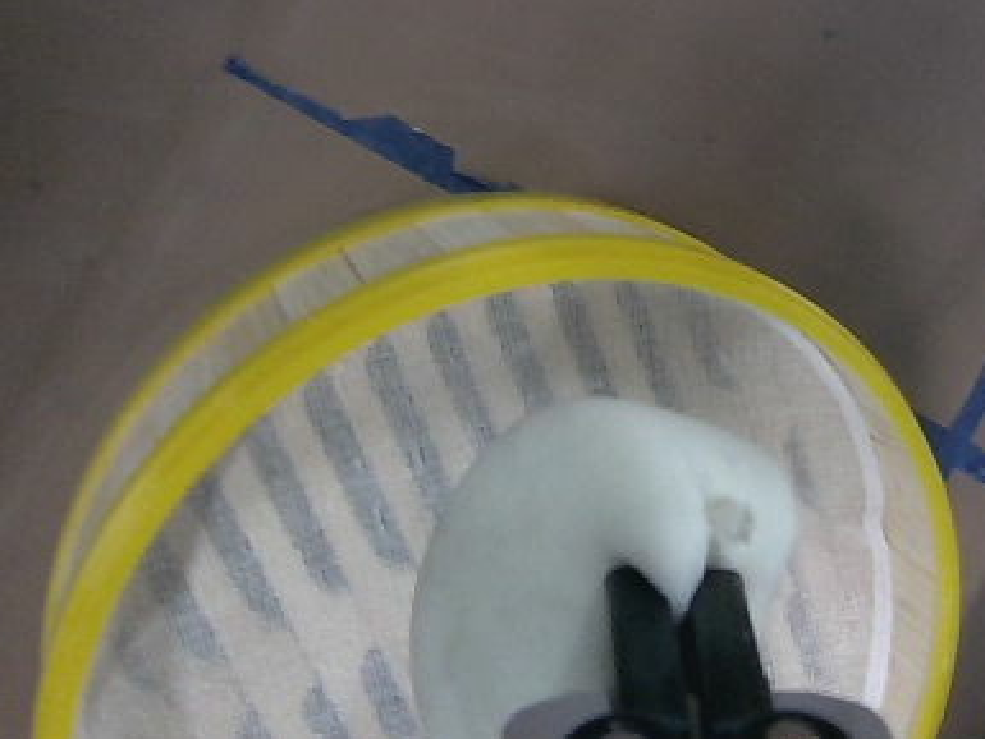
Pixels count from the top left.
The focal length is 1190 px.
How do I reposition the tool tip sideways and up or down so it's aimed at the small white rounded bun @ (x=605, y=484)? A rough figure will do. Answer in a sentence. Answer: Slide 1 cm left and 2 cm up.
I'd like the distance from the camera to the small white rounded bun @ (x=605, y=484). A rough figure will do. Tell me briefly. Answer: Somewhere near 17 cm.
